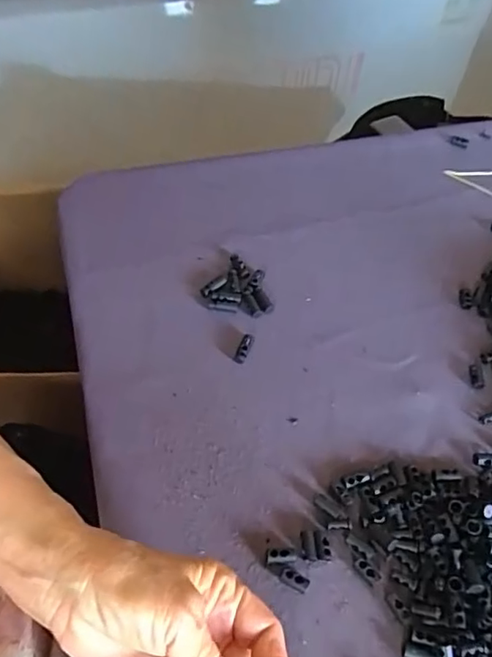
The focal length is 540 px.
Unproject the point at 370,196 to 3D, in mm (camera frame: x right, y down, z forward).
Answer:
(126, -132, 557)

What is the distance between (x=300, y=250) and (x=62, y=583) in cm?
35.0

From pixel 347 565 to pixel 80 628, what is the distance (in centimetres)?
17.0

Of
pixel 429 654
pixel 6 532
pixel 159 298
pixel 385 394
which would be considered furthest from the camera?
pixel 159 298

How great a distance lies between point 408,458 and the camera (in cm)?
38.3

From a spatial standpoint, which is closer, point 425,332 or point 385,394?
point 385,394

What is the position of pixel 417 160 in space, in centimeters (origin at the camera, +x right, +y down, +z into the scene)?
(18.4, -17.8, 59.0)

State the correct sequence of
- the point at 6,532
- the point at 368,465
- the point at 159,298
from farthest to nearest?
the point at 159,298
the point at 368,465
the point at 6,532

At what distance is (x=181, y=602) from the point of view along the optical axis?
9.35 inches

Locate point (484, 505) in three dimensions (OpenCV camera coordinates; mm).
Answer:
(156, 116, 352)

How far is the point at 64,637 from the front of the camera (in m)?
0.247

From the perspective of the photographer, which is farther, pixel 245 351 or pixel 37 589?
pixel 245 351

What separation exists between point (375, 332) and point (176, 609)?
0.287 m

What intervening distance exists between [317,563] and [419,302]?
0.808ft

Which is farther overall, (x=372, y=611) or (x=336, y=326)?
(x=336, y=326)

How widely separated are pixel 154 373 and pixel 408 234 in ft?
0.914

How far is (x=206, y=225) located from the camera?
51.4cm

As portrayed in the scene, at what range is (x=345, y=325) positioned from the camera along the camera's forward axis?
460mm

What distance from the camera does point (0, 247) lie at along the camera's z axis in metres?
0.974

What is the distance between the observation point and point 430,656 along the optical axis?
12.08 inches

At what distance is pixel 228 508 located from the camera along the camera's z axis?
35.7 centimetres

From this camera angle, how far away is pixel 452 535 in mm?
341

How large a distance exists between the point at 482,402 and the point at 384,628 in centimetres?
18.5
